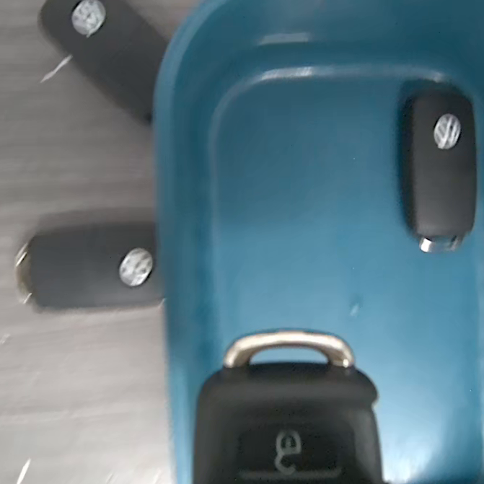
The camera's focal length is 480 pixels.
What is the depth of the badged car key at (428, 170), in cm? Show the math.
Real span: about 3.3 cm
Edge pixels: (403, 170), (476, 170)
Apparent span = 476 - 403 = 73 px
Distance = focal length * real span / apparent span = 480 * 3.3 / 73 = 21.7 cm
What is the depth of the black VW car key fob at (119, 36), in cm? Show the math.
Real span: about 3.4 cm
Edge pixels: (84, 74), (140, 15)
Apparent span = sqrt((140 - 84)^2 + (74 - 15)^2) = 81 px
Distance = focal length * real span / apparent span = 480 * 3.4 / 81 = 20.1 cm
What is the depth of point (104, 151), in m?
0.22
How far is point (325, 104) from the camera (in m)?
0.23
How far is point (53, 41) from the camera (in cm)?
20.5
